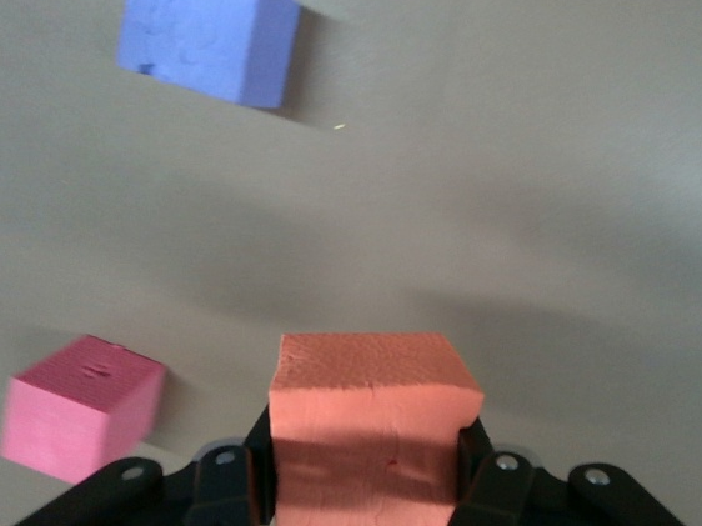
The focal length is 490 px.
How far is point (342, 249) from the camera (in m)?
0.30
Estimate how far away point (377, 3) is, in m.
0.26
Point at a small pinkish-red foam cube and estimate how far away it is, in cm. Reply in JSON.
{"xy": [83, 405], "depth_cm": 28.0}
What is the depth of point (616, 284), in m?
0.29
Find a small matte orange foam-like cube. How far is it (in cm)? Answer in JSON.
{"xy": [372, 427], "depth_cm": 12.9}
